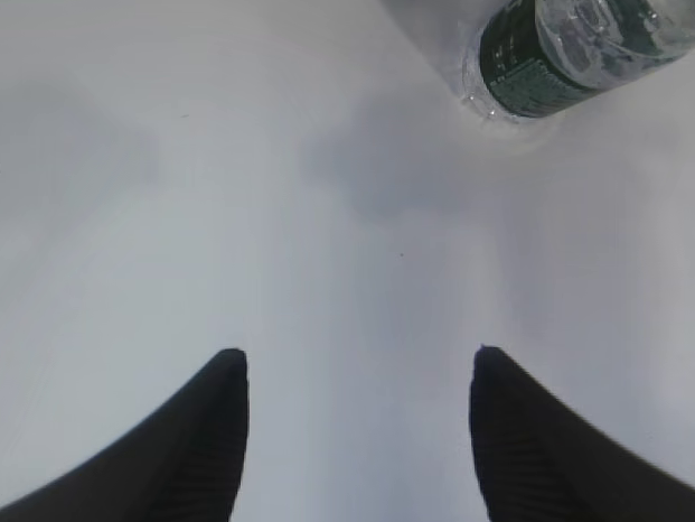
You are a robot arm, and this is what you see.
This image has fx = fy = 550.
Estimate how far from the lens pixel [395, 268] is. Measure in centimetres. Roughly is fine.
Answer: around 31 cm
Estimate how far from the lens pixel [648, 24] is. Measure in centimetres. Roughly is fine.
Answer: around 20 cm
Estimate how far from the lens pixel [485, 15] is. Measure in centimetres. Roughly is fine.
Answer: around 32 cm
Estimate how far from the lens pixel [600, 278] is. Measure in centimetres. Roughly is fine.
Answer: around 33 cm
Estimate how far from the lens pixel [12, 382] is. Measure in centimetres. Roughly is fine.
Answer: around 27 cm
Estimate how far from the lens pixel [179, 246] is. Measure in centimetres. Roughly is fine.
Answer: around 29 cm
